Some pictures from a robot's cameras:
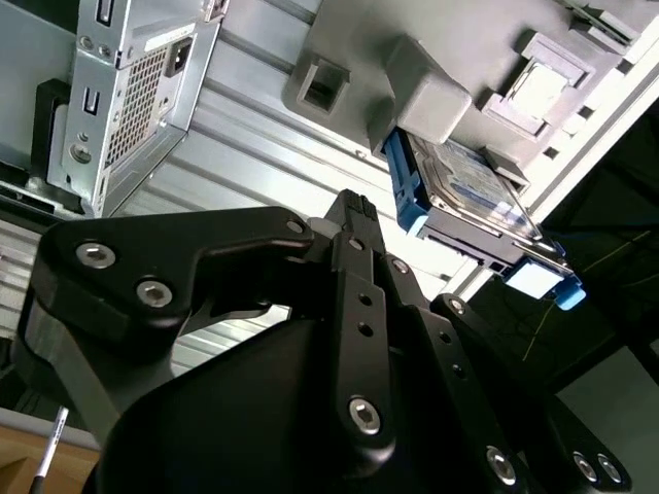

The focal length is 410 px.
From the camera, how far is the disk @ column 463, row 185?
The disk @ column 463, row 185 sits about 256 mm away.
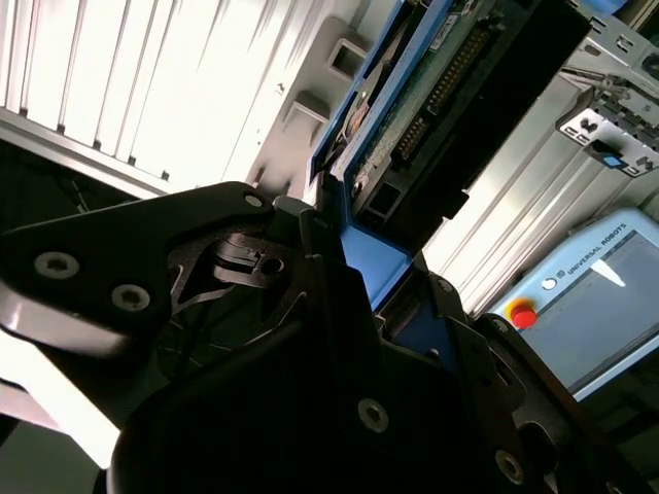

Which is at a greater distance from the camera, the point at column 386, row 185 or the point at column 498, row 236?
That's the point at column 498, row 236.
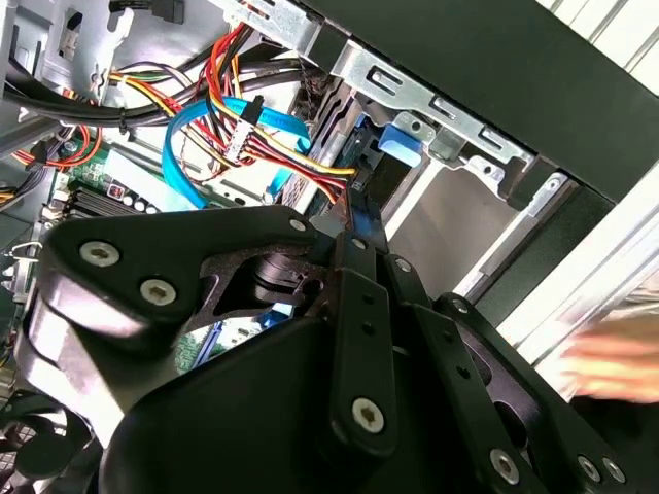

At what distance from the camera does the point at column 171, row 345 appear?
Its depth is about 72 mm.
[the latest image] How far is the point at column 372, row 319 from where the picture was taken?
I'd estimate 87 mm.
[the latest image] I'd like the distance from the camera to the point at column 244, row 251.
97 mm from the camera.
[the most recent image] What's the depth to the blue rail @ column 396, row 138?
152 mm, roughly.
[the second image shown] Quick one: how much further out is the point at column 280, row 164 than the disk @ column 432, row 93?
339 mm behind.
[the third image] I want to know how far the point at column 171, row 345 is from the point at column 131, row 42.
Roughly 271 mm in a straight line.
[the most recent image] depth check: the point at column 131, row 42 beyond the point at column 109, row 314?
yes
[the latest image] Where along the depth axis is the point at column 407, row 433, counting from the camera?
It's 74 mm away.
